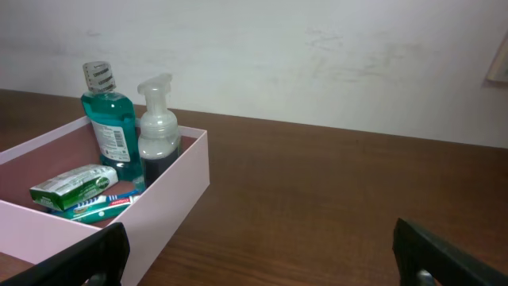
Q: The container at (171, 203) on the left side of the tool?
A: yes
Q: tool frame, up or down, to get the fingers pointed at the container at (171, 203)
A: The gripper should go down.
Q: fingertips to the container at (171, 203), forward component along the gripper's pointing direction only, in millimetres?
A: Something like 161 mm.
